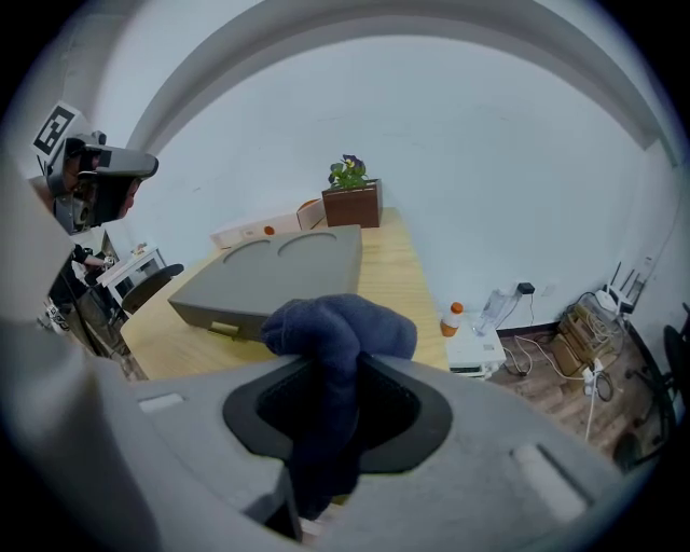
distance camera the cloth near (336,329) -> 98 millimetres
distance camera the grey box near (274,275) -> 163 millimetres
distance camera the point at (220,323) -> 142 millimetres
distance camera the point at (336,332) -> 97 millimetres
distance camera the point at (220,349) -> 145 millimetres
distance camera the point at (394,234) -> 323 millimetres
